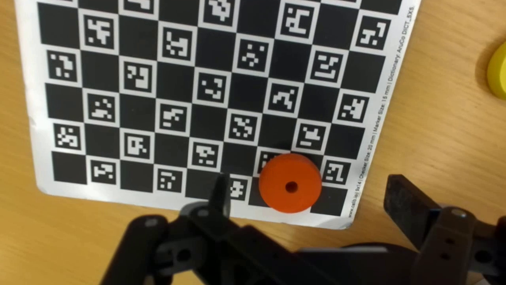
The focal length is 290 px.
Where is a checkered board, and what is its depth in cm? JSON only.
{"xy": [206, 118], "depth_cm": 16.5}
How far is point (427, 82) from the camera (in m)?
0.16
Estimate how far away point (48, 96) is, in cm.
16.1
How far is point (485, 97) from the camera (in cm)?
16.3
